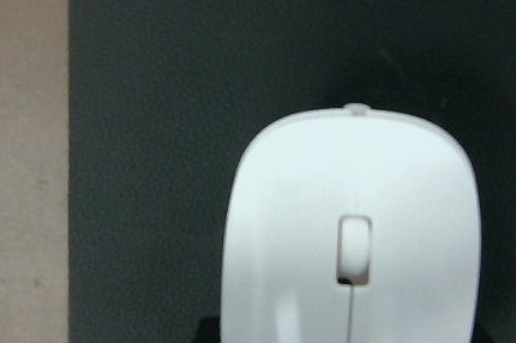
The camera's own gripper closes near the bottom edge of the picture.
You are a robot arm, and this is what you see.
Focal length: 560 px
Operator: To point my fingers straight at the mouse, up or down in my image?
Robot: Up
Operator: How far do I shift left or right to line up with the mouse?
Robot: Right by 0.002 metres
